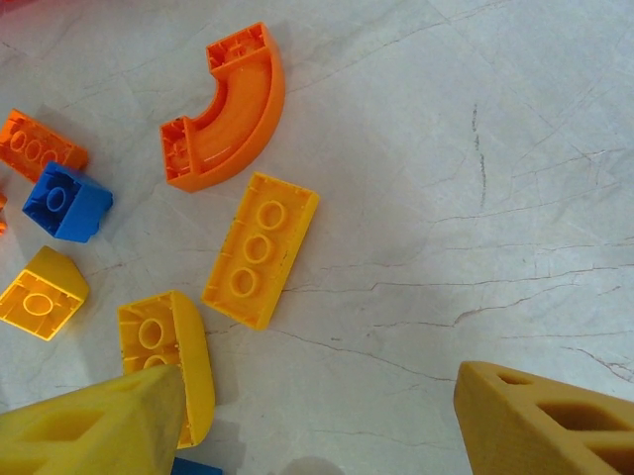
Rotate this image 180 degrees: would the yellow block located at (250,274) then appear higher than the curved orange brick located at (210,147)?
yes

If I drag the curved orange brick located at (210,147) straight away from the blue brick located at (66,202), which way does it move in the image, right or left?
right

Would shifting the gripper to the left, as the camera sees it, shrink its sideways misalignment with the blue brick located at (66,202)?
yes

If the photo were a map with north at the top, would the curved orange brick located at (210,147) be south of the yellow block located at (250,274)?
no

